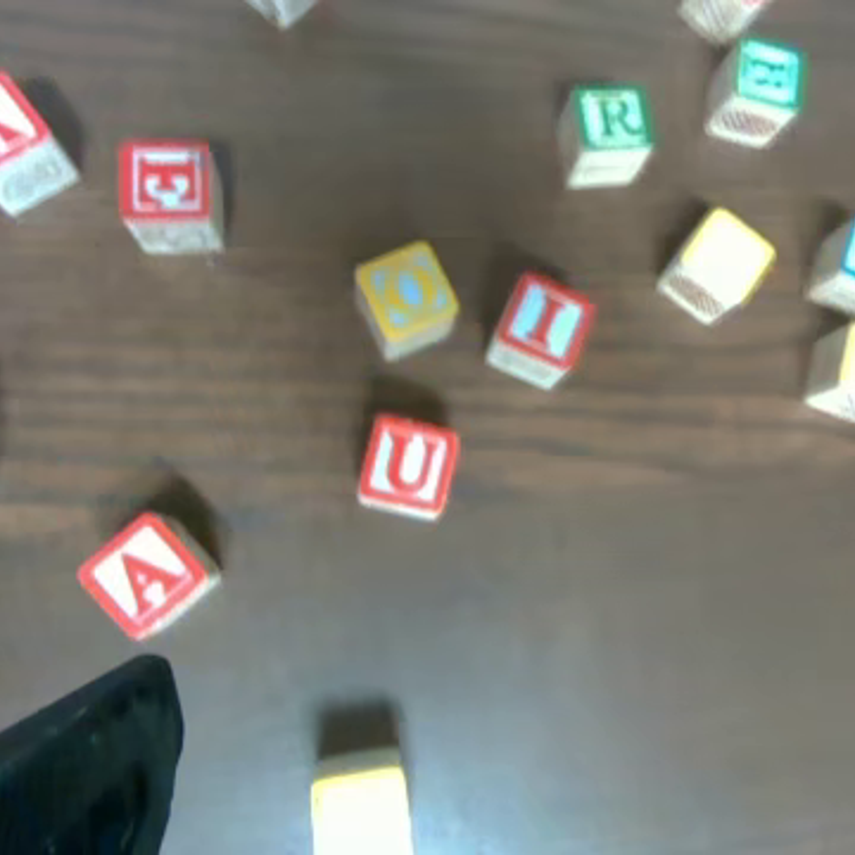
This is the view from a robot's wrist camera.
1. Which side of the green block at (611, 105), right or left as the camera sees it, would you poke so that it slides closer to the yellow-faced cube at (409, 307)?
right
2. Pushing the yellow-faced cube at (409, 307) over toward the green block at (611, 105): right or left, camera view?
right
3. Printing this photo line by line beginning at the top, would the green block at (611, 105) start printing later than the yellow-faced cube at (409, 307)?
no
